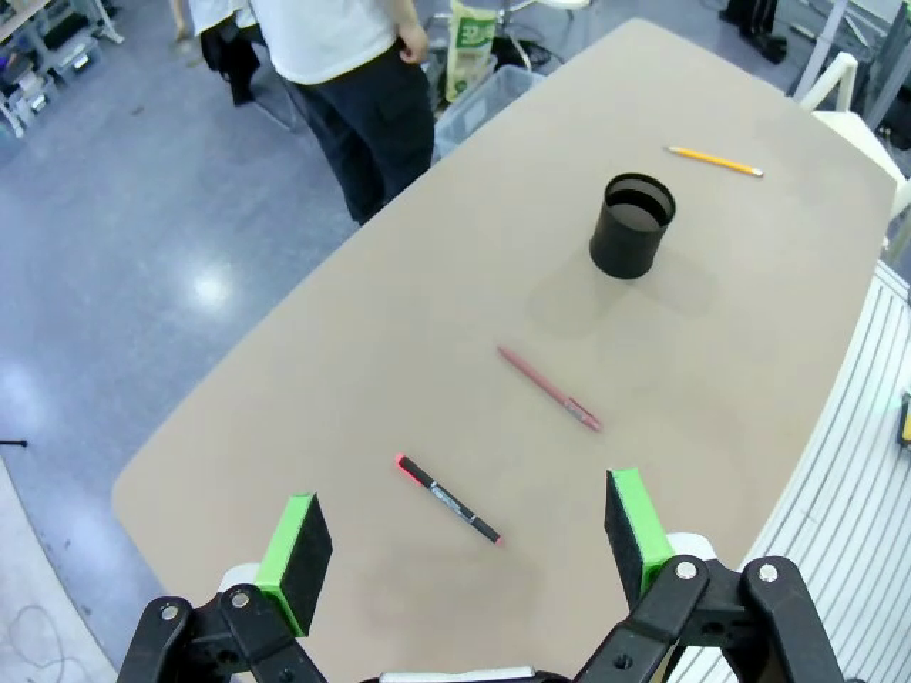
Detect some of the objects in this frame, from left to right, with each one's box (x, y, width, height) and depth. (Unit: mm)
clear plastic bin: [54, 33, 48, 51], 2436 mm
black marker: [396, 454, 106, 91], 516 mm
clear plastic bin: [436, 65, 109, 93], 1863 mm
green and white bag: [446, 0, 51, 102], 1676 mm
pink pen: [497, 346, 105, 85], 538 mm
black pencil cup: [589, 174, 87, 105], 556 mm
white chair: [799, 53, 112, 212], 904 mm

